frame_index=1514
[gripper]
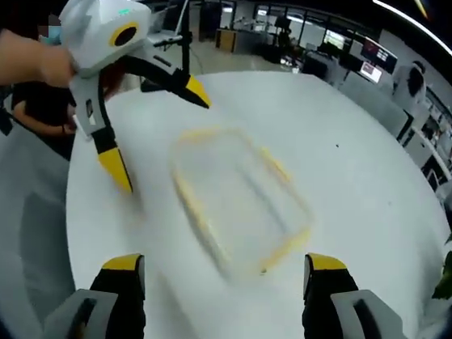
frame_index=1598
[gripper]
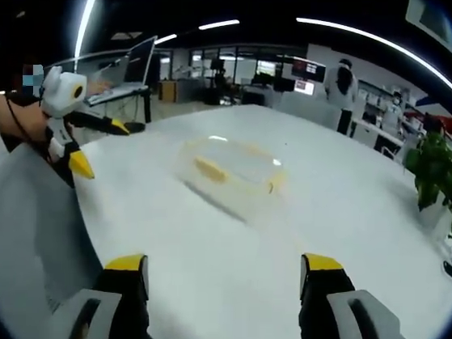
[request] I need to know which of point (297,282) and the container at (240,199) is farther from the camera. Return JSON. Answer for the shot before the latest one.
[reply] {"result": "container at (240,199)"}
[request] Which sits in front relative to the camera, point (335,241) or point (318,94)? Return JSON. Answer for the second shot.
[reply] {"result": "point (335,241)"}
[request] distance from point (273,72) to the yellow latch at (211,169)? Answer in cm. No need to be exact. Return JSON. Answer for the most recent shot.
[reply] {"result_cm": 438}
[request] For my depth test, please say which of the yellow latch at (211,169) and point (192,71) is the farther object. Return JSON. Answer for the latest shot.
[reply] {"result": "point (192,71)"}
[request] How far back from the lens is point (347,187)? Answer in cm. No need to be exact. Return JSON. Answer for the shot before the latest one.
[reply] {"result_cm": 29}
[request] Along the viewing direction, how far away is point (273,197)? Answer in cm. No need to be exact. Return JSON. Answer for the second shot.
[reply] {"result_cm": 32}
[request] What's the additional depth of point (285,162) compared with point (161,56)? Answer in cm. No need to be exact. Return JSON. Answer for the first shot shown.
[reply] {"result_cm": 15}
